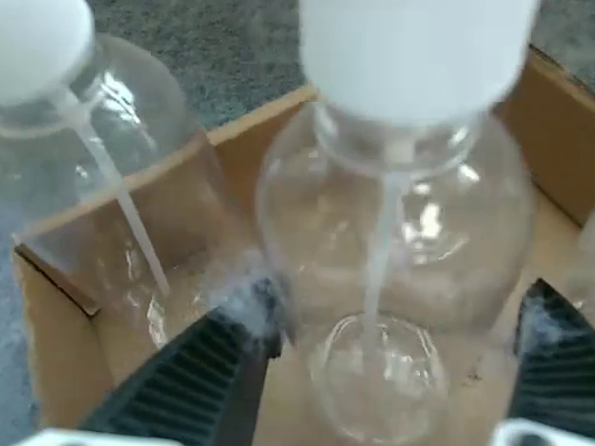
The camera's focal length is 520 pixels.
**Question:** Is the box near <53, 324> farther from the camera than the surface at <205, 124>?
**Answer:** no

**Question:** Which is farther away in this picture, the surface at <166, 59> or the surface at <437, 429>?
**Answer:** surface at <166, 59>

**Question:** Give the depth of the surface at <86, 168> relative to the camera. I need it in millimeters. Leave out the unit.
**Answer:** 89

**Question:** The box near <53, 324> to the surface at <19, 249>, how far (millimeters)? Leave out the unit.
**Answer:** 23

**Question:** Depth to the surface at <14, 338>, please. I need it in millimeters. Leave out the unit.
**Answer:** 173

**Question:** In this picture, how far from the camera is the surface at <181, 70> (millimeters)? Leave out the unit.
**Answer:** 235

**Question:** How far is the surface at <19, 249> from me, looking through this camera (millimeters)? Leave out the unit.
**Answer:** 139

